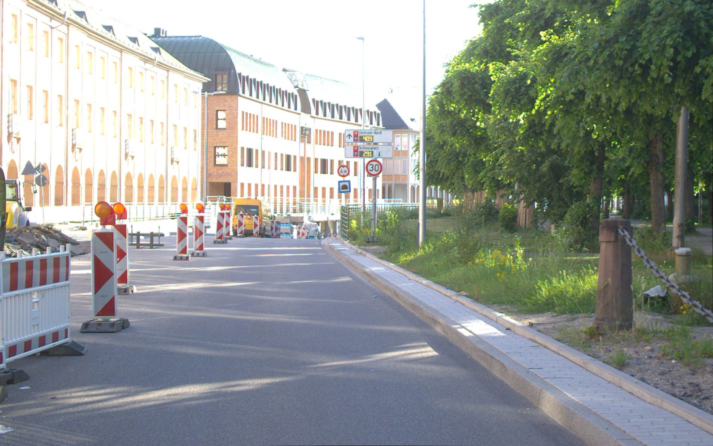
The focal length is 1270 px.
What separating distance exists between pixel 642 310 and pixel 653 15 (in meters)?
12.4

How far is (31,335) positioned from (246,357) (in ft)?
7.10

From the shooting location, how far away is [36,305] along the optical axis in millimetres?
11682

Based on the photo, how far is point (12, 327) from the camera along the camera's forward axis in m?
10.8

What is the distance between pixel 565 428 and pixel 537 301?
695 centimetres

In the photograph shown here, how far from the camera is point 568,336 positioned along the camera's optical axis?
12.1 meters

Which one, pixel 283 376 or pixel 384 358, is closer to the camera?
pixel 283 376

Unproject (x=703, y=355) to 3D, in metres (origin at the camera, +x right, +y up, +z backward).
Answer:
(2.72, -1.06, -9.92)

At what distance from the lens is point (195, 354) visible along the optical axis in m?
12.9

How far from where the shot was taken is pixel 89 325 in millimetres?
15631

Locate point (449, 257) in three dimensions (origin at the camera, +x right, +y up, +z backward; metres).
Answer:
(1.87, -0.75, -24.88)

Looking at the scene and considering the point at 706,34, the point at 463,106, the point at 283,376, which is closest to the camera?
the point at 283,376

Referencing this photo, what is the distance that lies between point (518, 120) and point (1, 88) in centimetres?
3378

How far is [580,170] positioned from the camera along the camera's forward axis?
4359 cm

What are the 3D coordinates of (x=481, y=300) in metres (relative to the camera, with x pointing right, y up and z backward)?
(1.66, -1.06, -16.61)

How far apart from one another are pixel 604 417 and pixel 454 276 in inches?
497

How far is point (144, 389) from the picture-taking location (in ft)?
34.6

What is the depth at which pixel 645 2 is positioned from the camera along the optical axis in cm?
2300

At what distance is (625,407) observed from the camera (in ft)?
28.2

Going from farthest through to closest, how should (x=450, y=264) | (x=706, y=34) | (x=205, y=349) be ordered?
(x=450, y=264), (x=706, y=34), (x=205, y=349)

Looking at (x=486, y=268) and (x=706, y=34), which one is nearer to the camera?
(x=486, y=268)

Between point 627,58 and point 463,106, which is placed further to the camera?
point 463,106

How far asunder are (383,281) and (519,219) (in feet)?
96.2
